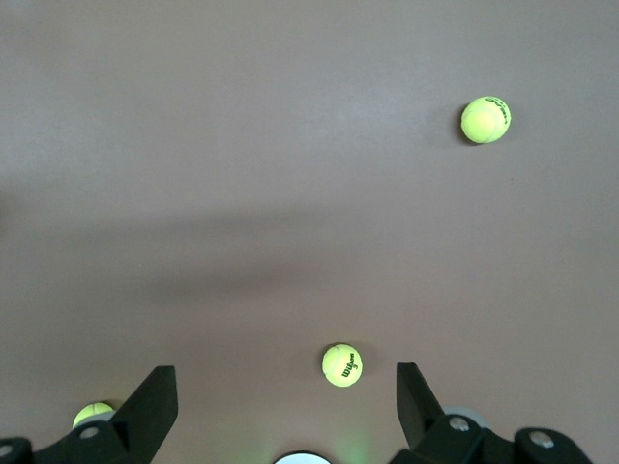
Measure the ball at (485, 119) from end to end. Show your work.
Physical size ≈ 6.4 cm
Endpoints: (478, 99), (493, 141)
Size in the image = √((493 - 478)² + (141 - 99)²) = 45 px
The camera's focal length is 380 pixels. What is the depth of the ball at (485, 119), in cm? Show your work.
Distance from the camera = focal length · physical size / size in the image = 380 · 6.4 / 45 = 54.0 cm
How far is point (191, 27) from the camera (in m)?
0.564
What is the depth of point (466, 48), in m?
0.561
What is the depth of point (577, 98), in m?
0.572
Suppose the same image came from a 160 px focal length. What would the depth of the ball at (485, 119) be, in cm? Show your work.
Distance from the camera = focal length · physical size / size in the image = 160 · 6.4 / 45 = 22.8 cm
